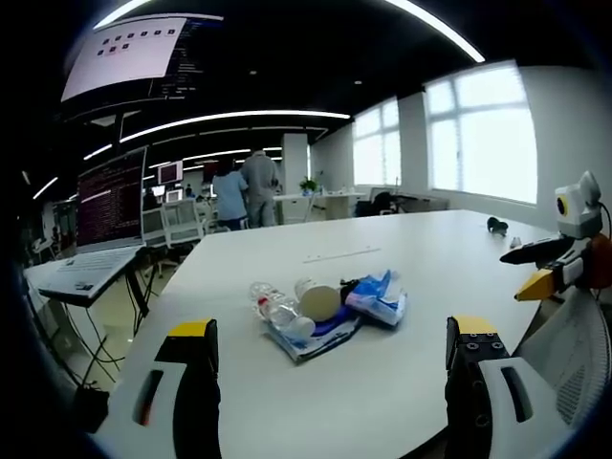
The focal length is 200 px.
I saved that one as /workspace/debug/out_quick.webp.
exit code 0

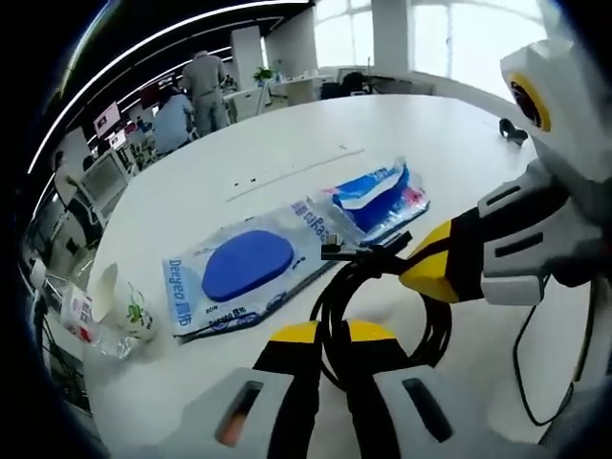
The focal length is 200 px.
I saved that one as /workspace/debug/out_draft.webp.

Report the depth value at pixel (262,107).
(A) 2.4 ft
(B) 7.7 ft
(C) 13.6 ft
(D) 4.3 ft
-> B
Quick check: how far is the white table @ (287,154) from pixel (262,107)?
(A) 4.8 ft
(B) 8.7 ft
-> B
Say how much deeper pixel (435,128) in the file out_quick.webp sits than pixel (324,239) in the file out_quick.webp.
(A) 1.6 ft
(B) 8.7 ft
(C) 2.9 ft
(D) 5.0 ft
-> D
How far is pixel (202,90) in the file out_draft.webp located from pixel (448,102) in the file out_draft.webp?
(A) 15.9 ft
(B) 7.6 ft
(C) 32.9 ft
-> B
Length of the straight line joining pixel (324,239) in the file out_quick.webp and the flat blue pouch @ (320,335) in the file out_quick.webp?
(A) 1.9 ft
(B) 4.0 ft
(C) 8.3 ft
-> A
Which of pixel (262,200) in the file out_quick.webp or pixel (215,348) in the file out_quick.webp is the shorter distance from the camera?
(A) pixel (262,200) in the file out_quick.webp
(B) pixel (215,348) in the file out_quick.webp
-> B
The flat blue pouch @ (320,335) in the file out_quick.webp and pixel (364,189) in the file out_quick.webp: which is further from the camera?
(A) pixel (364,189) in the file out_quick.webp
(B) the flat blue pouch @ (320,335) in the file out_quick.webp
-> A
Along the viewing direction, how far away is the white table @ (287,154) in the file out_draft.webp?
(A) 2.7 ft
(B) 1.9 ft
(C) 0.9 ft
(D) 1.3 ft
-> D
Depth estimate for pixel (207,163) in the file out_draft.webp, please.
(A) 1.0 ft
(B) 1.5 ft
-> B
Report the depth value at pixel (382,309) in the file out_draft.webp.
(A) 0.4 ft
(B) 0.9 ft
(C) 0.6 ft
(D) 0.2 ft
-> C
